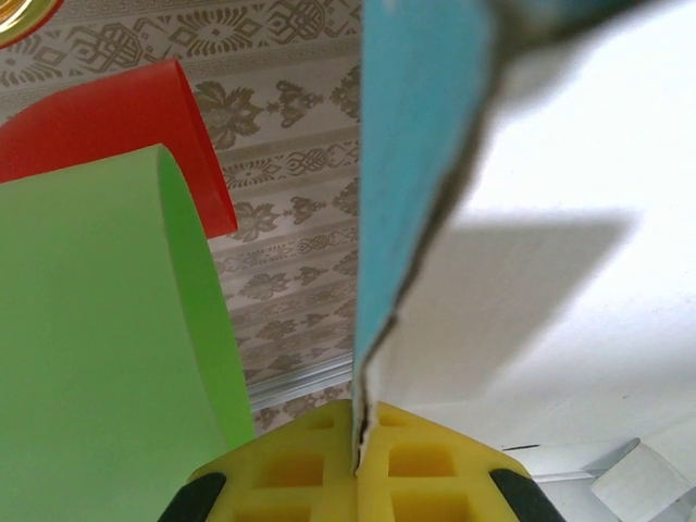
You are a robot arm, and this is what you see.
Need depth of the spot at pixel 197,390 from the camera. 6.7 centimeters.
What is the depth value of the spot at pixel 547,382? Roughly 15.6 centimeters from the viewpoint.
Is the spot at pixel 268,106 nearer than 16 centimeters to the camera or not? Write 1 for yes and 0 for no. 0
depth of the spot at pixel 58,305 I'd say 6.4 centimeters.
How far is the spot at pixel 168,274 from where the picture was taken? About 6.7 centimeters from the camera.
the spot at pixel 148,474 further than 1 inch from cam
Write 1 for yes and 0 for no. 1
